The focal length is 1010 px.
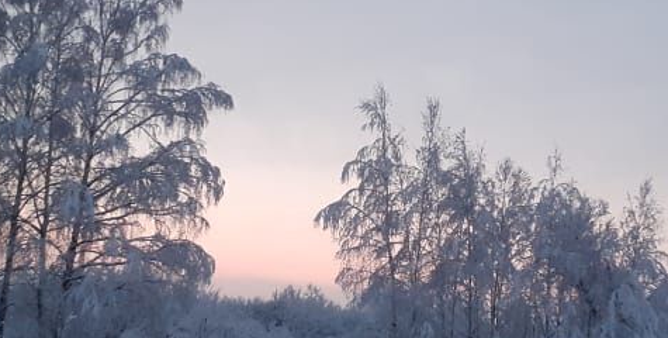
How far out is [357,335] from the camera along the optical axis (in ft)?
93.6

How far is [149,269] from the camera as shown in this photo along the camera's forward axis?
25.1 metres

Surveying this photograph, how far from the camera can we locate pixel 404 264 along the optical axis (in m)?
29.2

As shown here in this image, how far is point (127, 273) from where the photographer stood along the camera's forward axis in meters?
24.8

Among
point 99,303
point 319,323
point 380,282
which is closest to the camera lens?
point 99,303

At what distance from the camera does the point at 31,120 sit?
2535 centimetres

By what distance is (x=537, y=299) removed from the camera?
96.5 ft

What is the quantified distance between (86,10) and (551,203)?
548 inches

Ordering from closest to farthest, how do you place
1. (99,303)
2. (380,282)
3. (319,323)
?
1. (99,303)
2. (380,282)
3. (319,323)

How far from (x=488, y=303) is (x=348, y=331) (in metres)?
4.33

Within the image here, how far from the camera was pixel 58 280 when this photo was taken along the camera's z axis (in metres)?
25.2

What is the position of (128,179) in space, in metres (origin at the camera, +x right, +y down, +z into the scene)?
(-5.08, 0.26, 25.27)

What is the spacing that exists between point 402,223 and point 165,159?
7.60 meters

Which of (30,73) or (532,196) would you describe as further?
(532,196)

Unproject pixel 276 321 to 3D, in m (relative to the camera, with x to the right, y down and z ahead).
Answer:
(-3.41, 9.06, 60.74)

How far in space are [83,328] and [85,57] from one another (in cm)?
680

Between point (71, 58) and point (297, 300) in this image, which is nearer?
point (71, 58)

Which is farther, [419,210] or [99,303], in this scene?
[419,210]

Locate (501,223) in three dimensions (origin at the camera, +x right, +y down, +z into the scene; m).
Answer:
(4.93, 1.59, 29.74)

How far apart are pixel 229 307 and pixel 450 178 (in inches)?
1182

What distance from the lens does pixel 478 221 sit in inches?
1161

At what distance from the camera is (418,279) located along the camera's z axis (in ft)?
95.6

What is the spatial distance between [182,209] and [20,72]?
5185 millimetres
